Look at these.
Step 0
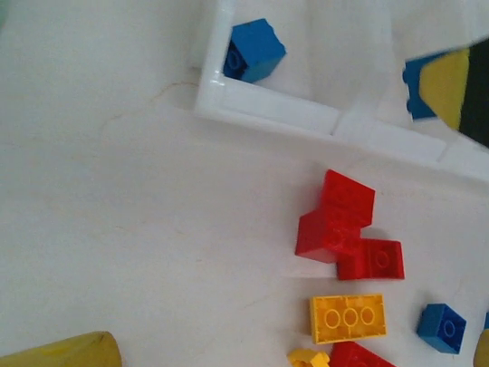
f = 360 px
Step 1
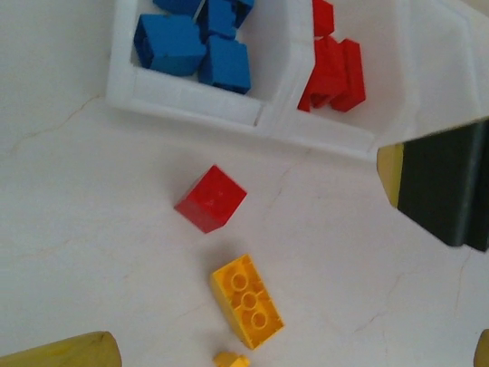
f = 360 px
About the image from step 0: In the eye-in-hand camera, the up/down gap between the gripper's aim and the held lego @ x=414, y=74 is 0.06 m up.
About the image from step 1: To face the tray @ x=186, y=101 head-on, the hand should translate 0.08 m left and 0.04 m up.
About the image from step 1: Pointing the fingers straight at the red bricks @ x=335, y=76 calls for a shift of 0.04 m right and 0.05 m up.
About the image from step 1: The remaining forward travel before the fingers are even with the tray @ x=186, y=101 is 0.19 m.
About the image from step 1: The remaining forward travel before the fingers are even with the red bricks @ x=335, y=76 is 0.29 m.
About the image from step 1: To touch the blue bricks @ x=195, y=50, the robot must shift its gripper 0.07 m left, 0.07 m up and 0.22 m forward.
